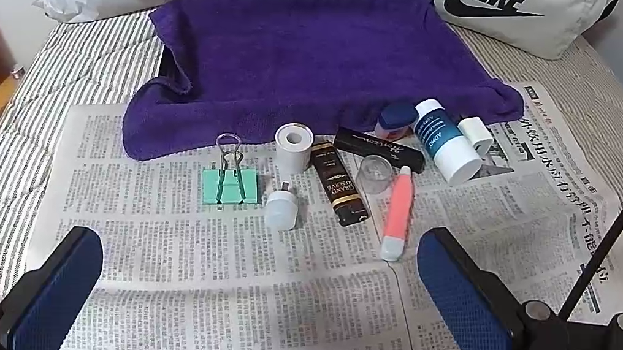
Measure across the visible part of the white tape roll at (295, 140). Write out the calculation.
True size ≈ 4.1 cm
Opposite edges: (294, 123), (294, 174)
Size in pixels = 174 − 123 = 51 px
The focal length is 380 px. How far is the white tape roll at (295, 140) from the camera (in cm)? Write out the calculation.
Depth = focal length × true size / size in pixels = 380 × 4.1 / 51 = 30.5 cm
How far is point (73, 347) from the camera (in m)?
0.193
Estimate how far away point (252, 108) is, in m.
0.308
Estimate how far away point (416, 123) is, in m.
0.314
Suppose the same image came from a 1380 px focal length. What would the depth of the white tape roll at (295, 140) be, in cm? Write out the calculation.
Depth = focal length × true size / size in pixels = 1380 × 4.1 / 51 = 110.9 cm
